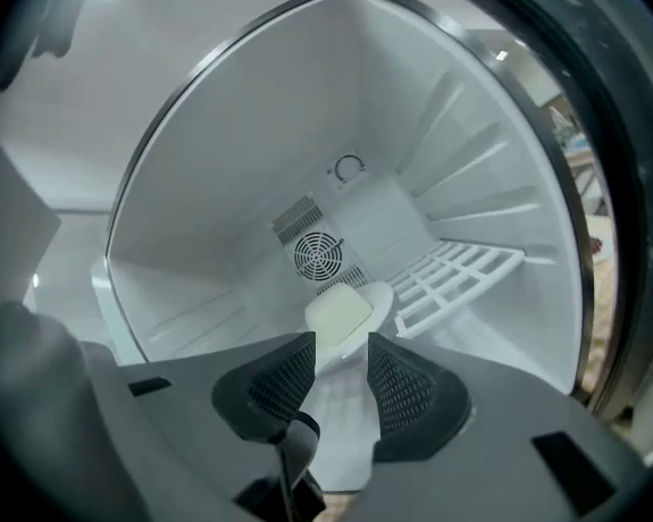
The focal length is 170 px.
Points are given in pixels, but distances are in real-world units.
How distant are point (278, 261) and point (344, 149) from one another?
221 mm

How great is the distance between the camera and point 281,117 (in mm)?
143

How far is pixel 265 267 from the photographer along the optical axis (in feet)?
1.024

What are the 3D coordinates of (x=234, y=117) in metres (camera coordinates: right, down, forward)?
(-0.086, -0.127, 0.117)

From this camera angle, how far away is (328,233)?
273 mm

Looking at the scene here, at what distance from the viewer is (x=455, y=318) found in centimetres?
25.1

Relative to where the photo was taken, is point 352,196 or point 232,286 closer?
point 352,196

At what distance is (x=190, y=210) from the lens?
0.187 m

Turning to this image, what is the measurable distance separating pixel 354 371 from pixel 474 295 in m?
0.297

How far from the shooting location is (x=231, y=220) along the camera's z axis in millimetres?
271

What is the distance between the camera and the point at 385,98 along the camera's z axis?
0.115m

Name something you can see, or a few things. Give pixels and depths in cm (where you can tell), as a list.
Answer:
- fan vent (314,257): 27.9 cm
- plate (379,300)

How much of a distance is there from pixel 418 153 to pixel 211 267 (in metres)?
0.358

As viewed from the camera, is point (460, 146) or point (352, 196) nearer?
point (460, 146)

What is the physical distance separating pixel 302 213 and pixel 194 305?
0.736 ft

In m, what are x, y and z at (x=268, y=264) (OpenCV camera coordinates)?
(-0.106, 0.008, 0.310)

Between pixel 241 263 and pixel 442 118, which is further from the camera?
pixel 241 263

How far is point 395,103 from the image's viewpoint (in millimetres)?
110
